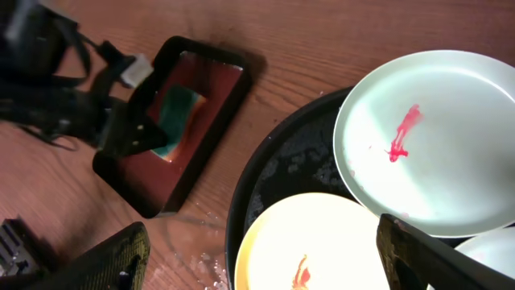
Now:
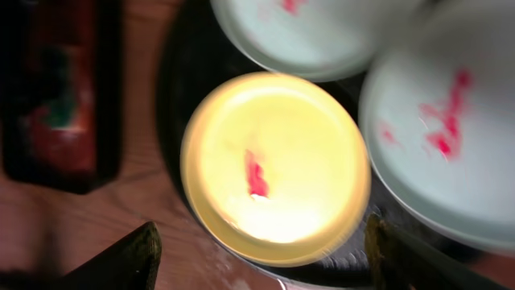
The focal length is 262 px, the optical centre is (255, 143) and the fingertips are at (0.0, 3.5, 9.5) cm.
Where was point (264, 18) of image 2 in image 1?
[365, 157]
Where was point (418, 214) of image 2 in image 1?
out of view
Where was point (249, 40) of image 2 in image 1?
[347, 166]
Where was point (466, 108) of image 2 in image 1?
out of view
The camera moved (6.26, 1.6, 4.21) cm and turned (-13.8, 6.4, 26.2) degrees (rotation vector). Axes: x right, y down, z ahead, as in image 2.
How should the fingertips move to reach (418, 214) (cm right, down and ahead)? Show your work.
Same point in image 1: out of view, so can't triangulate
Depth: about 21.5 cm
Right of the camera = (x - centre x) * depth / focal length = (418 - 255) * 21.5 / 262 = 13.4 cm
Down from the camera = (y - centre y) * depth / focal length = (214 - 143) * 21.5 / 262 = 5.8 cm
From the fingertips = (right, down, depth) - fingertips = (13.4, 5.8, 21.5) - (0.0, 3.5, 9.5) = (13.4, 2.3, 12.0) cm
Would closing now pinch that exact spot? no
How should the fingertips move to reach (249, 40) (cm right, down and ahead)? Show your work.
Same point in image 1: (347, 166)
Lens distortion: small
Without the rotation = (347, 166) rotated by (13.8, -6.4, -26.2) degrees = (304, 68)
Disparity in x = 304 - 249 = 55 px
Pixels from centre = 304 - 255 = 49 px
Depth = (focal length * move right - pixels from centre * move ahead) / disparity = (262 * 6.26 - 49 * 4.21) / 55 = (1640.12 - 206.29) / 55 = 1433.83 / 55 = 26.1 cm
Right of the camera = (x - centre x) * depth / focal length = (249 - 255) * 26.1 / 262 = -0.6 cm
Down from the camera = (y - centre y) * depth / focal length = (40 - 143) * 26.1 / 262 = -10.3 cm
From the fingertips = (right, down, depth) - fingertips = (-0.6, -10.3, 26.1) - (0.0, 3.5, 9.5) = (-0.6, -13.8, 16.6) cm
Would closing now pinch that exact spot? no
